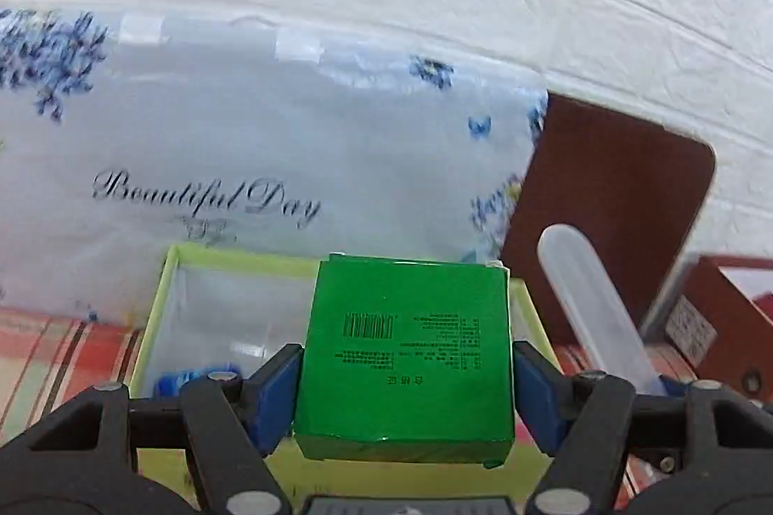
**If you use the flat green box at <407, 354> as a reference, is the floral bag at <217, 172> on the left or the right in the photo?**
Left

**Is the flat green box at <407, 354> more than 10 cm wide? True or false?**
False

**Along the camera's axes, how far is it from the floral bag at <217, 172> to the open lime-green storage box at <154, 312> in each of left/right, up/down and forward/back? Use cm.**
2.6 cm to the left, 9.2 cm down and 4.9 cm back

